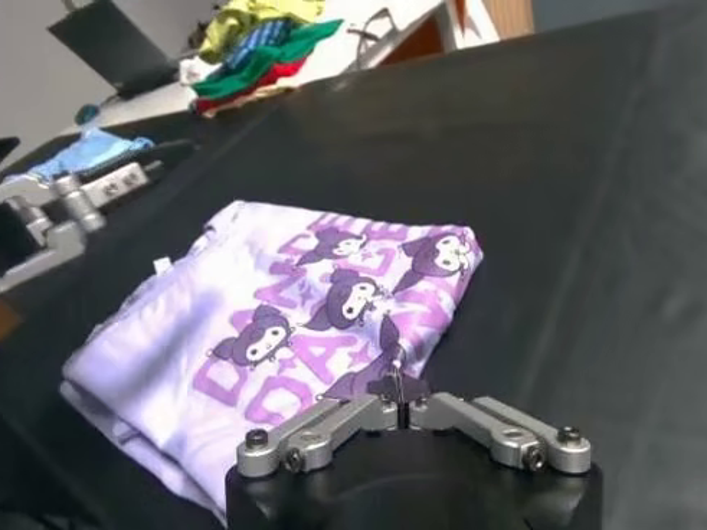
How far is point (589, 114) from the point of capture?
365mm

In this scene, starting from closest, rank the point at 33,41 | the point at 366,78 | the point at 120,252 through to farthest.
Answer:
the point at 120,252 → the point at 366,78 → the point at 33,41

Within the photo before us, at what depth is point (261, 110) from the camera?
2.542ft

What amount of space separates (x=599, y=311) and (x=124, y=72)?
159.0cm

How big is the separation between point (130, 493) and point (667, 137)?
0.401 meters

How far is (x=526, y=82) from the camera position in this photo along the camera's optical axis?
447mm

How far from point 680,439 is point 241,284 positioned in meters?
0.274

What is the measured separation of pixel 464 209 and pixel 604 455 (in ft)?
0.660

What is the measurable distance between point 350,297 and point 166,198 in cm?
45.9

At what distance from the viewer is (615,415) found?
7.51 inches

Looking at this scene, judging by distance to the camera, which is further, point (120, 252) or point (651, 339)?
point (120, 252)

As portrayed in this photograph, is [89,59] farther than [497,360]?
Yes

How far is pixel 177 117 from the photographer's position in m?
1.012

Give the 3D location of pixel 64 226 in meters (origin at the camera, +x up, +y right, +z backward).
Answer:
(0.016, -0.124, -0.207)

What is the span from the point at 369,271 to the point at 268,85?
2.063ft

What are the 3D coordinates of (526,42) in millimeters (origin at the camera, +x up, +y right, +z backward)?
(246, 191, -516)

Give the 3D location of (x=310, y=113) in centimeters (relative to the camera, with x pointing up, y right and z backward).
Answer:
(20.8, -5.9, -65.7)

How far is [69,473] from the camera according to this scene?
0.310 m

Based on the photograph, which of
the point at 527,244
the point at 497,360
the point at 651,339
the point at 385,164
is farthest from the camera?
the point at 385,164

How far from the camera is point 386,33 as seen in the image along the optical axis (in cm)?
89.3

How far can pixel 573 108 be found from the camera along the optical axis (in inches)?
14.94

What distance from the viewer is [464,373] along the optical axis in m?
0.240

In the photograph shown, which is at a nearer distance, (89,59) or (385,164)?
(385,164)
